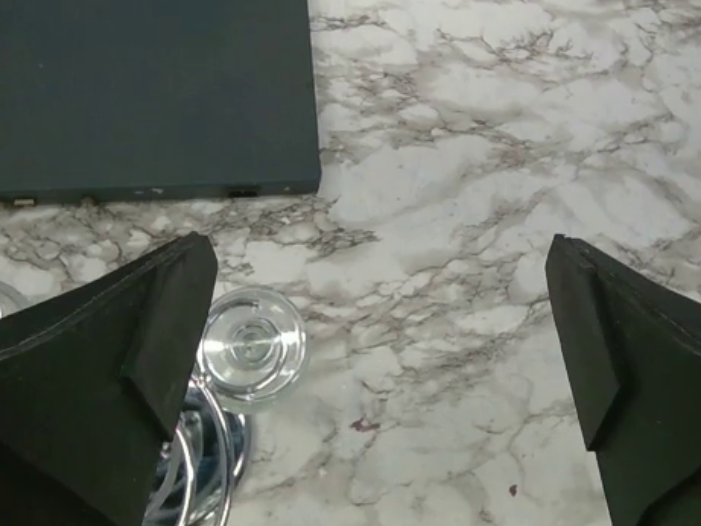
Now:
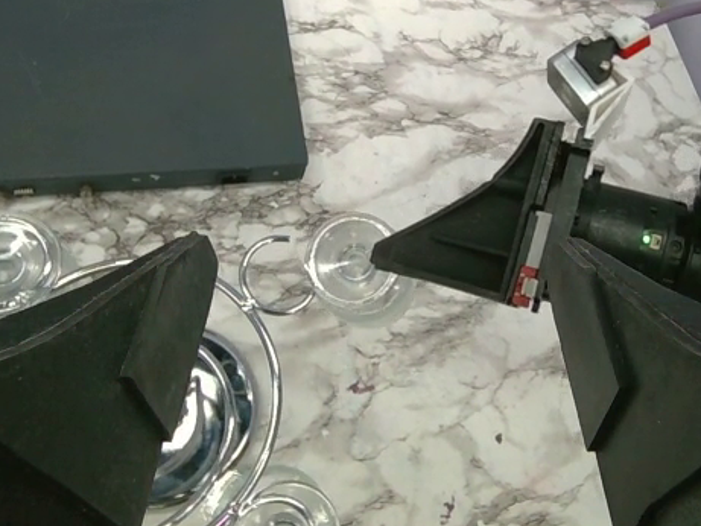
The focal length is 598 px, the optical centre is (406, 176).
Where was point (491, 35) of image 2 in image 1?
[541, 33]
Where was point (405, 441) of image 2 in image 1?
[408, 487]
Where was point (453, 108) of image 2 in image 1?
[491, 116]
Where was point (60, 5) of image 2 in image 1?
[71, 2]
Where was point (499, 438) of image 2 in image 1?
[513, 490]
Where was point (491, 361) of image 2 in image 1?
[512, 403]
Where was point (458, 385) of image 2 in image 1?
[472, 428]
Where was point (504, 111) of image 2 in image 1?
[548, 121]
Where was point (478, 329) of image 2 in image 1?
[499, 366]
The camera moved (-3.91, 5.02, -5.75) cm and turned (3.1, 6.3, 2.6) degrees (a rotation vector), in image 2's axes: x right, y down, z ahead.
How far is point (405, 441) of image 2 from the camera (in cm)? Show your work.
In image 1: (408, 487)
Lens distortion: small
With the camera's turn undone = (408, 487) rotated by (-3.1, -6.3, -2.6) degrees = (356, 532)
Parallax in y = 532 - 441 = 91 px
Pixels from centre = 532 - 176 = 356 px
Depth = (focal length · move down - pixels from centre · move ahead) / parallax = (598 · 5.02 - 356 · (-5.75)) / 91 = (3001.96 - (-2047)) / 91 = 5048.96 / 91 = 55.5 cm
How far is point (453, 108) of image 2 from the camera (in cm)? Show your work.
In image 1: (491, 116)
Lens distortion: small
With the camera's turn undone = (491, 116) rotated by (-3.1, -6.3, -2.6) degrees = (422, 147)
Parallax in y = 147 - 108 = 39 px
Pixels from centre = 147 - 176 = -29 px
Depth = (focal length · move down - pixels from centre · move ahead) / parallax = (598 · 5.02 - (-29) · (-5.75)) / 39 = (3001.96 - 166.75) / 39 = 2835.21 / 39 = 72.7 cm
